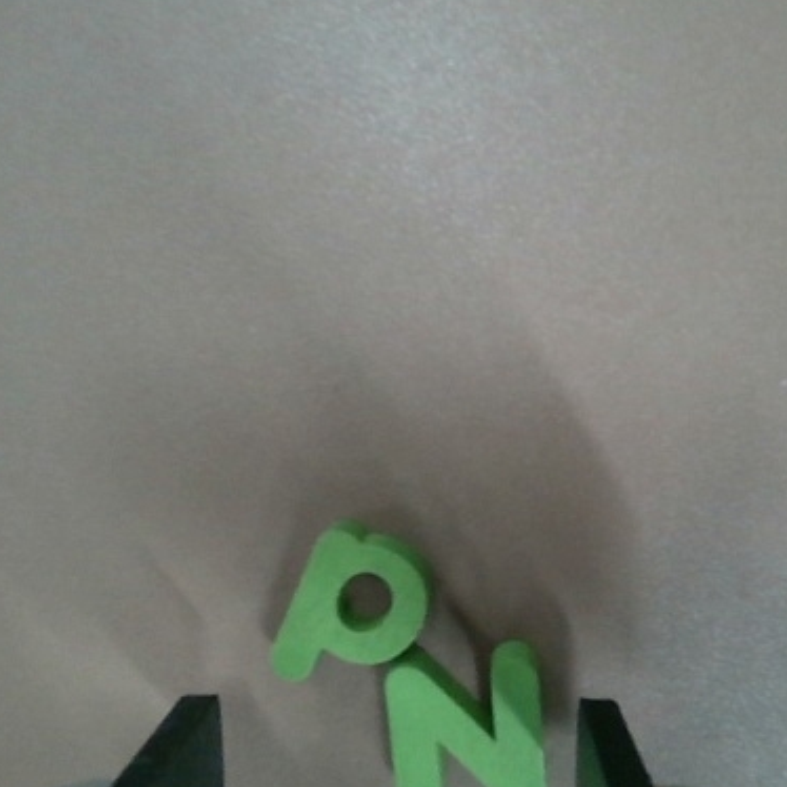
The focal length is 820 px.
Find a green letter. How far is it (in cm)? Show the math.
Position in the image: (434, 716)
Edges: (389, 732), (541, 724)
Size in pixels = √((541 - 389)² + (732 - 724)²) = 152 px
True size ≈ 3.0 cm
Depth = focal length · true size / size in pixels = 820 · 3.0 / 152 = 16.2 cm
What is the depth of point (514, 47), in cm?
14.1
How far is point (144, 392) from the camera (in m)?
0.155
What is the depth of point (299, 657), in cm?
15.7
